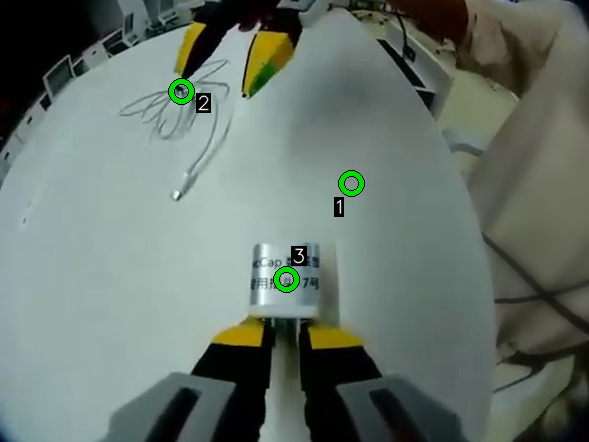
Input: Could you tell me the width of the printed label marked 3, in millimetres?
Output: ~34 millimetres.
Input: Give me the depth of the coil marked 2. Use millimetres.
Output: ~222 millimetres.
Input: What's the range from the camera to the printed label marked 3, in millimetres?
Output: ~111 millimetres.
